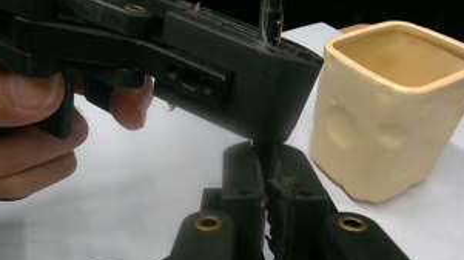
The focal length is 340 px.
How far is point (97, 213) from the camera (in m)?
0.279
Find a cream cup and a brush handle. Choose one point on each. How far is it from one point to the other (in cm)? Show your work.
Cream cup: pixel (395, 111), depth: about 19.9 cm
Brush handle: pixel (273, 10), depth: about 7.0 cm
Gap in the image plane: about 9.0 cm
Depth gap = 19.9 - 7.0 = 12.9 cm
Total distance = sqrt(gap in the image plane^2 + depth gap^2) = sqrt(9.0^2 + 12.9^2) = 15.7 cm
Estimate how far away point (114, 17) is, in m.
0.091
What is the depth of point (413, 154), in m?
0.231
